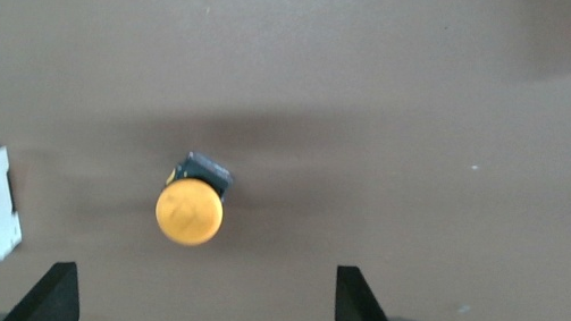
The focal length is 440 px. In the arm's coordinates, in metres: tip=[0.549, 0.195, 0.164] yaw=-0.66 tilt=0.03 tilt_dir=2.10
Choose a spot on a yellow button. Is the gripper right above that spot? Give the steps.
Yellow button: at (187, 205)
Spot straight below the gripper: (229, 181)
Gap right in the picture ~ -0.022 m
Gap up in the picture ~ -0.002 m
Picture right, in the arm's axes = (cos(yaw), sin(yaw)) = (cos(-0.66), sin(-0.66)) = (0.790, -0.613)
Picture up, in the arm's axes = (-sin(yaw), cos(yaw)) = (0.613, 0.790)
Move = gap right * picture right + gap up * picture up = -0.022 * (0.790, -0.613) + (-0.002) * (0.613, 0.790) = (-0.019, 0.012) m
Target = tip + move = (0.549, 0.195) + (-0.019, 0.012) = (0.530, 0.207) m
Length of the move = sqrt((-0.019)**2 + 0.012**2) = 0.022 m
Lined up (within 0.02 m)? 0.022 >= 0.02, so no
